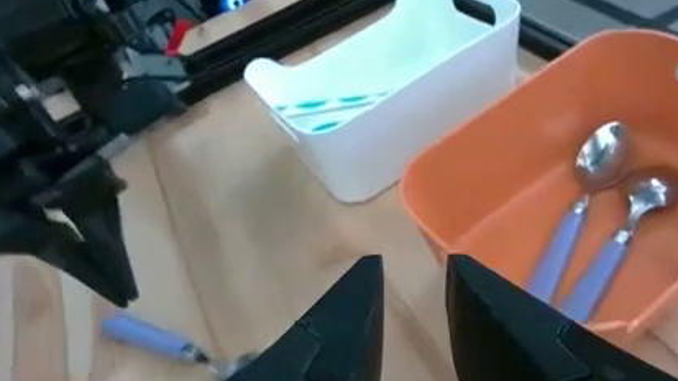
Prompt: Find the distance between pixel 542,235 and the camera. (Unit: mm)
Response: around 332 mm

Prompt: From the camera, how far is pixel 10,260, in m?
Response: around 0.489 m

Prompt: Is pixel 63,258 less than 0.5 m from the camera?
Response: yes

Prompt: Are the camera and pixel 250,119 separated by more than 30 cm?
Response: yes

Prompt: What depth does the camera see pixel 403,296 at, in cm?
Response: around 34.0 cm

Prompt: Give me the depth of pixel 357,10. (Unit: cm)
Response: around 60.2 cm

